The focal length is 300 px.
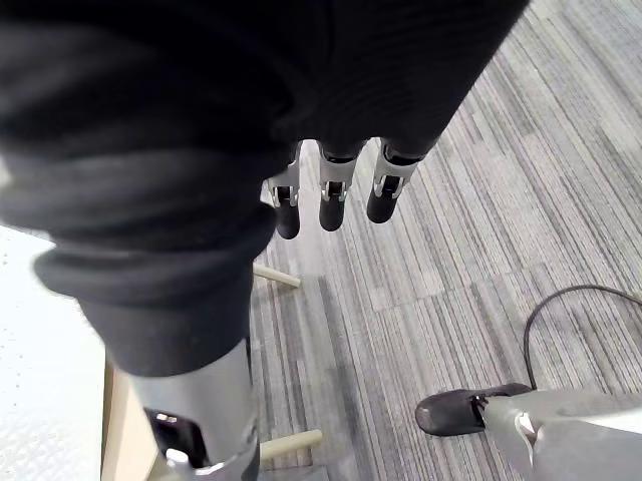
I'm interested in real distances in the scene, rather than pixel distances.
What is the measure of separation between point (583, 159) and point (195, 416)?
779mm

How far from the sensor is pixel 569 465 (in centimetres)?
22.6

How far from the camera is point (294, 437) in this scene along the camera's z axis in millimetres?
612

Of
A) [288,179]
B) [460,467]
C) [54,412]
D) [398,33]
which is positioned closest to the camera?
[398,33]

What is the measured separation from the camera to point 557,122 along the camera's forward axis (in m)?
0.618

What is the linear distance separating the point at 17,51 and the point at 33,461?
0.432 m

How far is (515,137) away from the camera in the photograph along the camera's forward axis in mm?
648

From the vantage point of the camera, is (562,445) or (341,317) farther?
(341,317)

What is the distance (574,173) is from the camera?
0.580 metres

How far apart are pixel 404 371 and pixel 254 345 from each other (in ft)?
1.314

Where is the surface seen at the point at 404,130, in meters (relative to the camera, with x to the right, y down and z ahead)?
(0.025, -0.034, 0.084)

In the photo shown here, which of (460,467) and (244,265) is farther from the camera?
(460,467)

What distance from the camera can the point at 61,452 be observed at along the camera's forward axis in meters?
0.319

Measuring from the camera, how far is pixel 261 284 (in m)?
0.861

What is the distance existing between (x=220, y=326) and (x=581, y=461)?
0.300 meters

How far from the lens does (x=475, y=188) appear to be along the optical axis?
0.656m

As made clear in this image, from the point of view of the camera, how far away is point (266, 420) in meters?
0.740

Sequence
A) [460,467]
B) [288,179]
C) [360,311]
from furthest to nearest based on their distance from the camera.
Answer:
[360,311], [460,467], [288,179]

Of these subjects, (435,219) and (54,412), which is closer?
(54,412)

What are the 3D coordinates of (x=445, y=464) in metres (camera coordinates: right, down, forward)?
(0.238, 0.382, 0.542)

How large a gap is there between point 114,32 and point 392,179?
12.5cm

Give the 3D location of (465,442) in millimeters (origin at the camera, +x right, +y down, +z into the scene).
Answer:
(272, 339, 538)

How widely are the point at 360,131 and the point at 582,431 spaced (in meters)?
0.288
